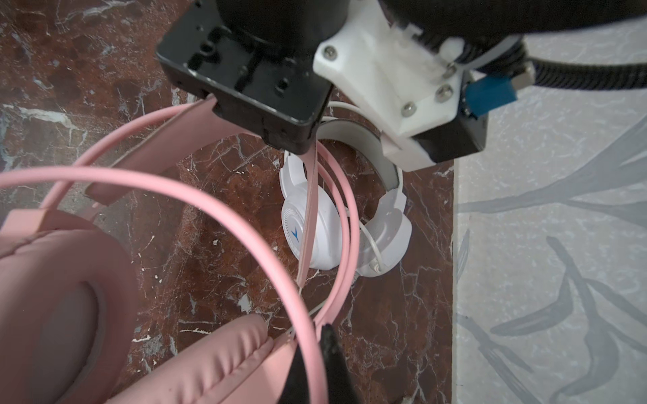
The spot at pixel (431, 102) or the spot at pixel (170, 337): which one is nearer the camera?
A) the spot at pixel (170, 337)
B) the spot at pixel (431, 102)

B

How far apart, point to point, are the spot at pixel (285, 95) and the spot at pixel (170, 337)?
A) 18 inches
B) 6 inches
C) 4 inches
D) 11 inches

D

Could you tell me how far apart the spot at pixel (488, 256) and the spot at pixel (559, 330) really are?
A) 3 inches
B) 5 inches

B

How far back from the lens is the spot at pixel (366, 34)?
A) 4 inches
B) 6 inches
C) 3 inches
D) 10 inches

A

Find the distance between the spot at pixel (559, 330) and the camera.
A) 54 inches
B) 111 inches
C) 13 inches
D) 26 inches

C

